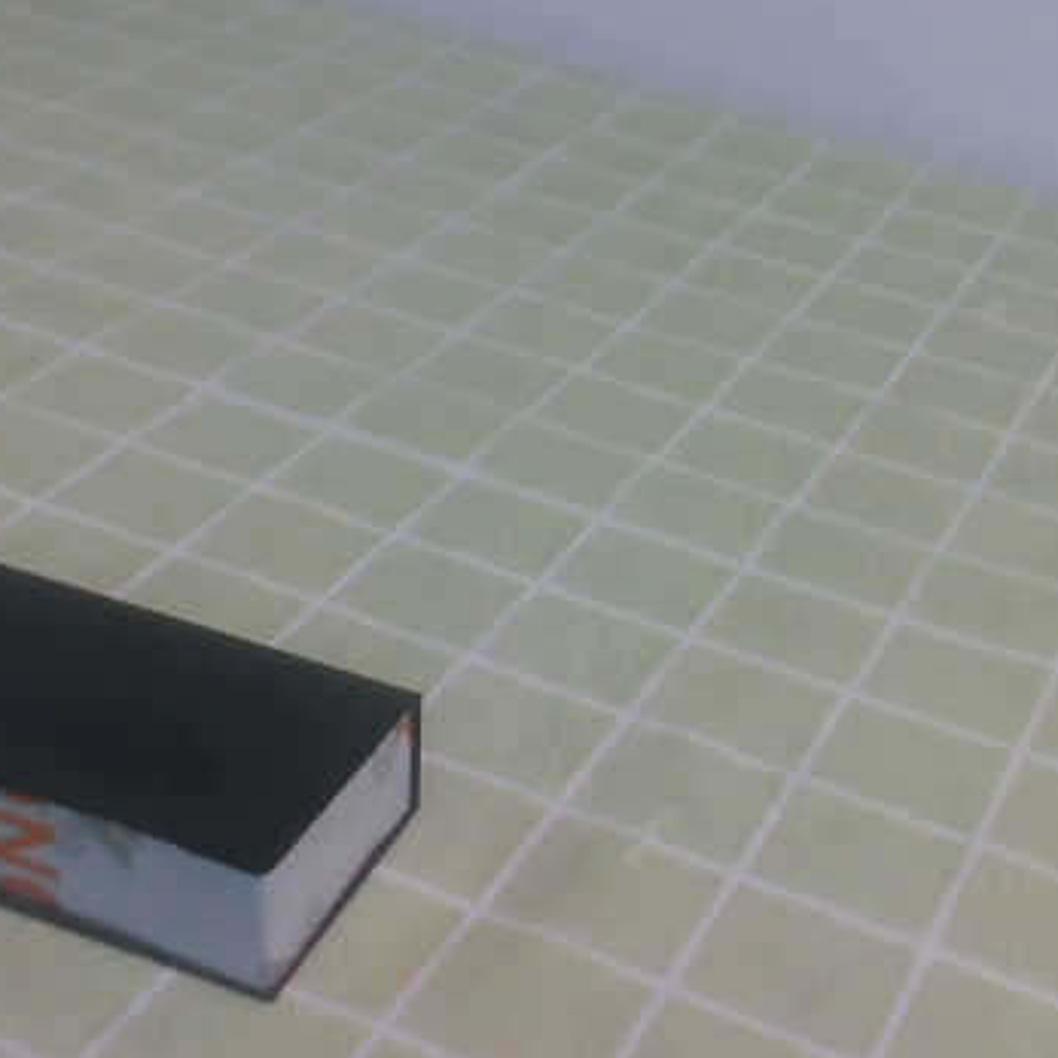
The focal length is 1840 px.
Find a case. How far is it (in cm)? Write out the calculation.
Position in the image: (47, 702)
Edges: (7, 904), (103, 595)
Apparent size = sqrt((103 - 7)^2 + (904 - 595)^2) = 324 px
True size: about 7.6 cm
Depth = focal length * true size / apparent size = 1840 * 7.6 / 324 = 43.2 cm
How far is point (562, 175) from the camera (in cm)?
77.7
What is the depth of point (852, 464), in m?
0.61
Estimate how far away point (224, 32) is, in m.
0.88
